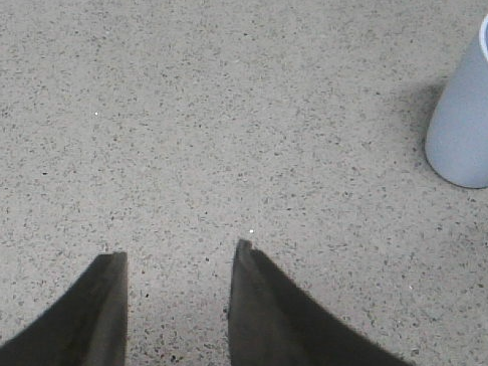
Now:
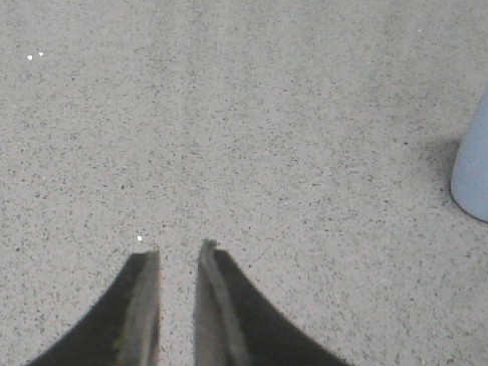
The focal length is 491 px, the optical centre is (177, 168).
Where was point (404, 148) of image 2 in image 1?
[375, 100]
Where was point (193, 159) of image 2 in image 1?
[142, 132]
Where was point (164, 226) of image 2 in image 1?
[112, 219]
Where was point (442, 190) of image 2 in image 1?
[415, 150]
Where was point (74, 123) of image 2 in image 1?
[5, 95]
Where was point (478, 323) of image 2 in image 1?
[446, 305]
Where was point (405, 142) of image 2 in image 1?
[376, 92]
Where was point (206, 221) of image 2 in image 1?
[158, 209]
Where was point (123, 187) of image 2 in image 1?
[65, 174]
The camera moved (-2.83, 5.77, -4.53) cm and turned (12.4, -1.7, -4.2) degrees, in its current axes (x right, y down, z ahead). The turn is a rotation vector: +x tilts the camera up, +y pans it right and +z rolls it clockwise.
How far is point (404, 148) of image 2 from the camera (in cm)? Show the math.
Same point in image 1: (375, 100)
Lens distortion: small
Without the rotation = (375, 100) rotated by (-12.4, 1.7, 4.2) degrees = (392, 222)
Parallax in y = 222 - 148 = 74 px
Pixels from centre = 222 - 168 = 54 px
Depth = (focal length × move down - pixels from centre × move ahead) / parallax = (491 × 5.77 - 54 × (-4.53)) / 74 = (2833.07 - (-244.62)) / 74 = 3077.69 / 74 = 41.6 cm
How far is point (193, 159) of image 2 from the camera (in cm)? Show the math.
Same point in image 1: (142, 132)
Lens distortion: small
Without the rotation = (142, 132) rotated by (-12.4, 1.7, 4.2) degrees = (155, 237)
Parallax in y = 237 - 159 = 78 px
Pixels from centre = 237 - 168 = 69 px
Depth = (focal length × move down - pixels from centre × move ahead) / parallax = (491 × 5.77 - 69 × (-4.53)) / 78 = (2833.07 - (-312.57)) / 78 = 3145.64 / 78 = 40.3 cm
